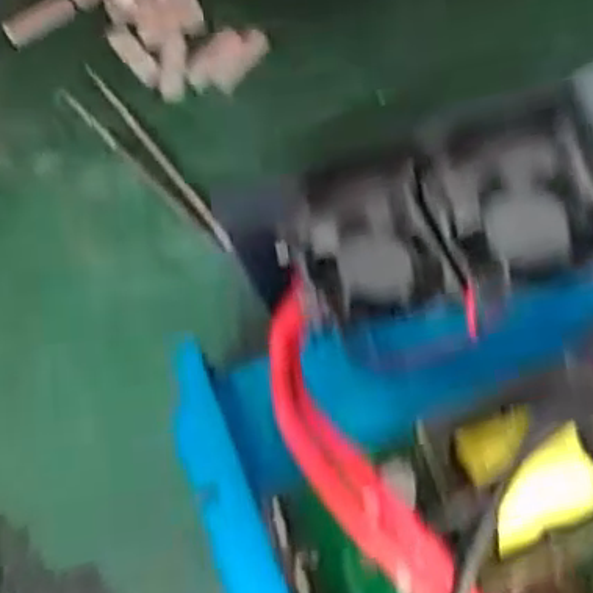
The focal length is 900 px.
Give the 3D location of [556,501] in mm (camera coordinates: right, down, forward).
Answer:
(65, 51, 223)

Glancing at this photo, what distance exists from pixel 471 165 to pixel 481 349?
0.232 feet

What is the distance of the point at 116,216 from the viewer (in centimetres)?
31.8

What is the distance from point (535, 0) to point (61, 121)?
17.6cm

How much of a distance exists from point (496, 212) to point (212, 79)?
0.148 m

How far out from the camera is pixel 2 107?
330 millimetres

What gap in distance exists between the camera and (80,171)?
324 millimetres

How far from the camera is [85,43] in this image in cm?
33.6

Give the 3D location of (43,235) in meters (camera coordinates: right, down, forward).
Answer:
(-0.085, -0.022, 0.321)

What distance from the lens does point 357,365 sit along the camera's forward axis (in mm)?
275

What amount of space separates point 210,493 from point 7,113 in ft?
0.510

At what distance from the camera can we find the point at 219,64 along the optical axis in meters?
0.325

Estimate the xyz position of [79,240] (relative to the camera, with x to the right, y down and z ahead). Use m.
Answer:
(-0.073, -0.020, 0.318)

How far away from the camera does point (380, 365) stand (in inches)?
10.77

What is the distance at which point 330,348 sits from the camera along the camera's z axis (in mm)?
275

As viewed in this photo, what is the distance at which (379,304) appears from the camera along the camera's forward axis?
0.819 feet

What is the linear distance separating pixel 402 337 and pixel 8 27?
187 millimetres
